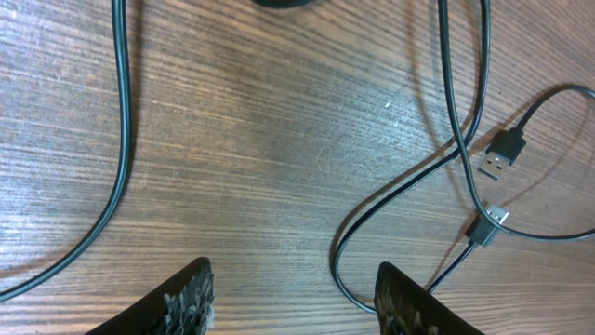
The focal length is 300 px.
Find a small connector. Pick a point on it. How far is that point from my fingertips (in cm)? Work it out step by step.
Where the fingertips would meet: pixel (295, 275), depth ≈ 9.5 cm
Small connector: pixel (507, 145), depth ≈ 17.9 cm
Forward = object depth − fingertip depth = 17.9 − 9.5 = 8.4 cm
Right of the fingertips ≈ 12.6 cm
Down from the fingertips ≈ -4.7 cm
Straight-line distance = √(forward² + right² + down²) = √(8.4² + 12.6² + (-4.7)²) = 15.9 cm
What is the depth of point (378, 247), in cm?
18.1
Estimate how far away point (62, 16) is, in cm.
8.8
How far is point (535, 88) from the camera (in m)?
0.18
